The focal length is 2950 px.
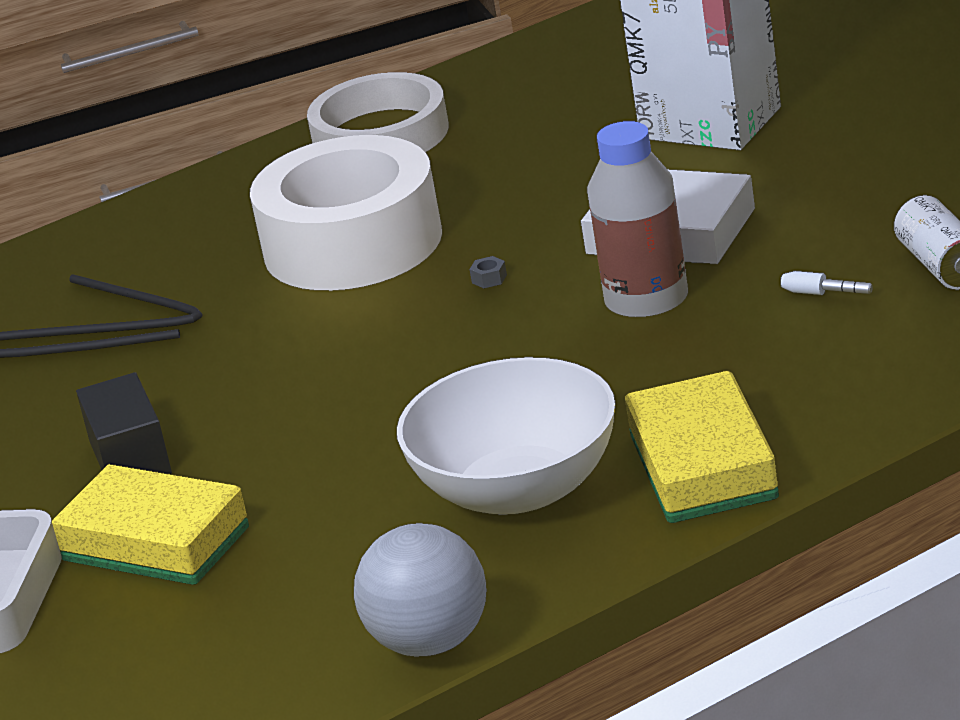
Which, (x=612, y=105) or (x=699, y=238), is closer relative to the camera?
(x=699, y=238)

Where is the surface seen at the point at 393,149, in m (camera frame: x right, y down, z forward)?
(-0.055, -0.134, 1.880)

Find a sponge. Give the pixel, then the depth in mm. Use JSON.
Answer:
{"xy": [701, 447], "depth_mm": 1569}

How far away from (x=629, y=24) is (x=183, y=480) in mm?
474

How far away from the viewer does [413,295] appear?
181.4 cm

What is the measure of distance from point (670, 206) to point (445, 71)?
1.302ft

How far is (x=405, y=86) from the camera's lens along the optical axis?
202.7 centimetres

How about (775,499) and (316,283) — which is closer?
(775,499)

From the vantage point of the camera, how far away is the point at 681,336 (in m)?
1.723

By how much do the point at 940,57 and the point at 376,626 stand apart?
27.92 inches

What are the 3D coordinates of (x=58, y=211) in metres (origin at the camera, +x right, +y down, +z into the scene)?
(-0.477, -0.168, 3.341)

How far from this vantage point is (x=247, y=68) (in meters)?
3.507

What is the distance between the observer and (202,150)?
132.39 inches

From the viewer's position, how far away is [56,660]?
1.542 metres

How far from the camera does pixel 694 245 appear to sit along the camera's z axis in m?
1.787

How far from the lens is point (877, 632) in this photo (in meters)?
1.123

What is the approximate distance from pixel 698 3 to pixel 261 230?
31.1 centimetres

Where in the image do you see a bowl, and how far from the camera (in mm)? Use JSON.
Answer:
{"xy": [508, 433], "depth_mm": 1643}

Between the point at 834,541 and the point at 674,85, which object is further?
the point at 834,541
